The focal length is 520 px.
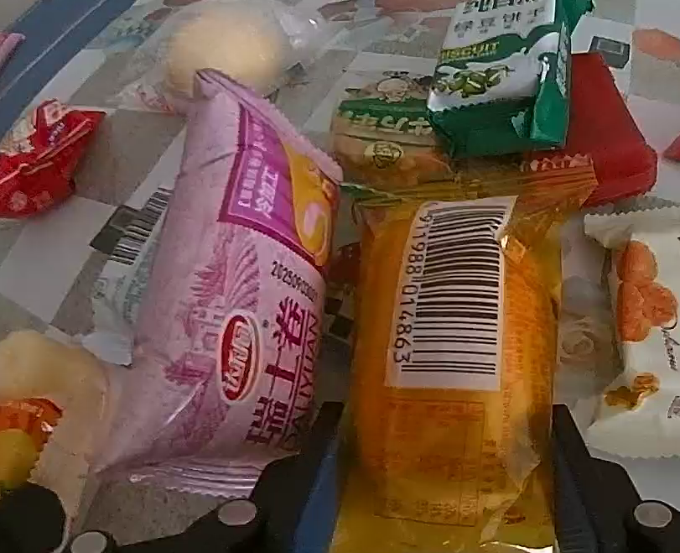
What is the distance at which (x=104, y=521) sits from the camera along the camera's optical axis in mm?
145

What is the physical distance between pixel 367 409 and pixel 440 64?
0.382 ft

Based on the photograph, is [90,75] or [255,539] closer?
[255,539]

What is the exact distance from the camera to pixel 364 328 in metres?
0.12

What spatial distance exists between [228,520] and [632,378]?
99 mm

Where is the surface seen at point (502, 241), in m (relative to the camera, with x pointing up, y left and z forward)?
(0.008, -0.036, 0.111)

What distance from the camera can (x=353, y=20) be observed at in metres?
0.27

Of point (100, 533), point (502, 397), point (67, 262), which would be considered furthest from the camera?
point (67, 262)

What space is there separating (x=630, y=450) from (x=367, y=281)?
7.9 cm

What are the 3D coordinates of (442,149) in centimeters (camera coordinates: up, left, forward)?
(4.3, -3.4, 17.1)

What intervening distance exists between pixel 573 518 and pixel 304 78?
226 millimetres

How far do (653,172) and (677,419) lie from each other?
0.281 feet

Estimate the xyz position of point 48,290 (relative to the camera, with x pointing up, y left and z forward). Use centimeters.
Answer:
(-0.6, 13.4, 20.8)

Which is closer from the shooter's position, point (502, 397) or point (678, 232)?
point (502, 397)

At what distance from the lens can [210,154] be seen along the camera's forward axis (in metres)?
0.12

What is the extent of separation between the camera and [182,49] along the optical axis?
0.22 meters

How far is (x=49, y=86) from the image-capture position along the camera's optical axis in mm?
329

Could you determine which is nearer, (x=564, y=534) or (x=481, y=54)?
(x=564, y=534)

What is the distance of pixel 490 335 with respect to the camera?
101 millimetres

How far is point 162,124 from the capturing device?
9.95 inches

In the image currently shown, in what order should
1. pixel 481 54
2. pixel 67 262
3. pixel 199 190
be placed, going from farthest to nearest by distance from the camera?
pixel 67 262
pixel 481 54
pixel 199 190

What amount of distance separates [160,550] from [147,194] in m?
0.18

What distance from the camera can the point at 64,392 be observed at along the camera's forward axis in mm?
137
